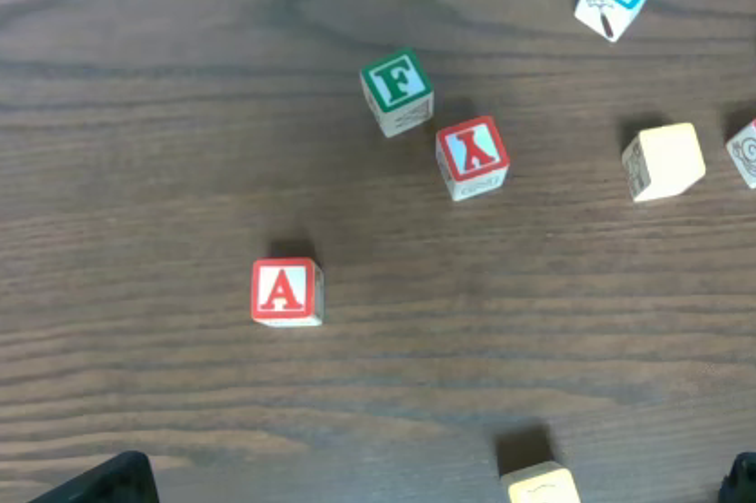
Query: If I nudge the yellow-faced cube at column 541, row 485 horizontally to decrease its separation from the gripper, does it move right or left?
[a] left [b] right
Result: a
Query: Someone directly in front of the camera, looking back at it, wants to face the yellow-faced cube at column 541, row 485. Should they turn left or right?
[a] left [b] right
Result: a
Query: Trimming the image from the top edge downward, which of the green-lettered cube at column 396, row 82 or the yellow-faced cube at column 541, row 485 stays visible longer?
[a] the yellow-faced cube [b] the green-lettered cube
Result: a
Query: A scanner reads this picture one horizontal line at a time, beginning with the bottom line. Which of the green-lettered cube at column 396, row 82 or the yellow-faced cube at column 541, row 485 does it reach first?
[a] the yellow-faced cube [b] the green-lettered cube
Result: a
